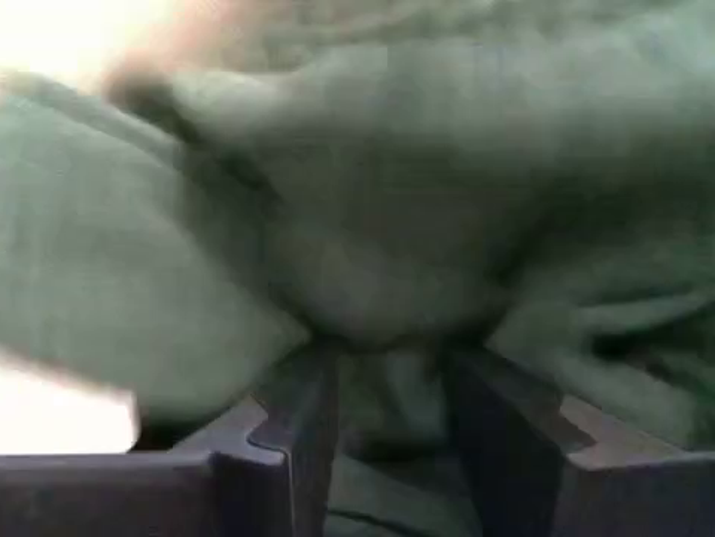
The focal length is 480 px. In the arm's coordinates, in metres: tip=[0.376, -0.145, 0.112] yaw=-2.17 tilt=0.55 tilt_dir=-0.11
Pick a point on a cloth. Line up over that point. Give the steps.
Cloth: at (385, 319)
Where the gripper would land: (389, 352)
Error right in the picture ~ 0.001 m
Error up in the picture ~ 0.008 m
Picture right, in the arm's axes = (cos(yaw), sin(yaw)) = (cos(-2.17), sin(-2.17)) = (-0.564, -0.826)
Picture up, in the arm's axes = (-sin(yaw), cos(yaw)) = (0.826, -0.564)
Move = error right * picture right + error up * picture up = 0.001 * (-0.564, -0.826) + 0.008 * (0.826, -0.564) = (0.006, -0.005) m
Target = tip + move = (0.376, -0.145) + (0.006, -0.005) = (0.382, -0.150) m
Length of the move = sqrt(0.006**2 + (-0.005)**2) = 0.008 m
Lined up before moving (within 0.02 m)? 0.008 < 0.02, so yes
